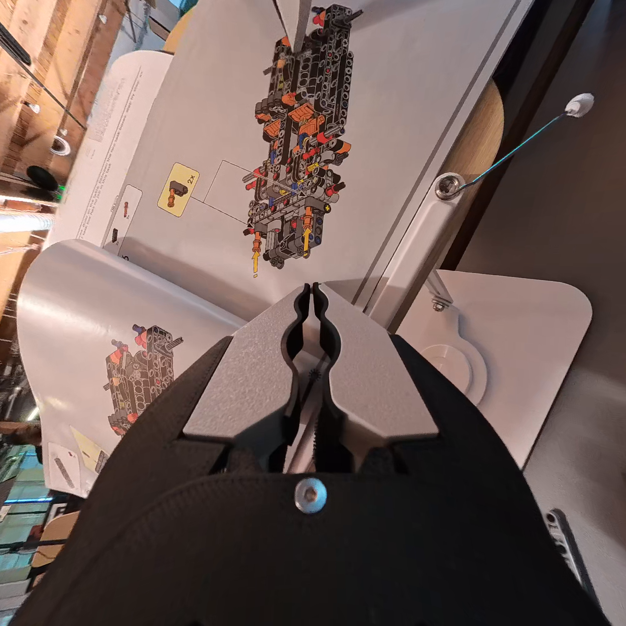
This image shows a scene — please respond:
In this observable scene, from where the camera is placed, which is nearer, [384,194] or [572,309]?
[384,194]

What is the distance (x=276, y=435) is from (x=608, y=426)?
238 mm

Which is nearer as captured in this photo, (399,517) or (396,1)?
(399,517)

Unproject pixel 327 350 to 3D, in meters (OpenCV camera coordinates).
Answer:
(0.006, 0.015, 0.106)

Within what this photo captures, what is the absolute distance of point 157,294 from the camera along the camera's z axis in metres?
0.155

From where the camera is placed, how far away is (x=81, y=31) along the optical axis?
426.4 cm

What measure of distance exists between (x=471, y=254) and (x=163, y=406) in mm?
327

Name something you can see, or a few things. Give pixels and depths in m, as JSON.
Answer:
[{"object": "curling glossy page", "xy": [84, 305], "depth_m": 0.154}, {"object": "dark table", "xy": [575, 210], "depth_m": 0.231}, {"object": "open grey instruction booklet", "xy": [216, 111], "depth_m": 0.167}, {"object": "white metal stand", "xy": [528, 342], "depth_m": 0.224}]

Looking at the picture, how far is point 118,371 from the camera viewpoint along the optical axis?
0.153m

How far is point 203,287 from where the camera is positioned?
16.8cm

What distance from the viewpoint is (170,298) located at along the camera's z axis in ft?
0.509

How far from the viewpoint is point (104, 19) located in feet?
15.009

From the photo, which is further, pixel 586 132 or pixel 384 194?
pixel 586 132

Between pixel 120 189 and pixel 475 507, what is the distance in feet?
0.854

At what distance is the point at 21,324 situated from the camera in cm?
16.6

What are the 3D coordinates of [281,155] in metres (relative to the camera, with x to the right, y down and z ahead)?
(-0.019, -0.094, 0.156)

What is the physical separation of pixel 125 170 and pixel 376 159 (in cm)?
18.1

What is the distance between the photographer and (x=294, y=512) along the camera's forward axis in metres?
0.047
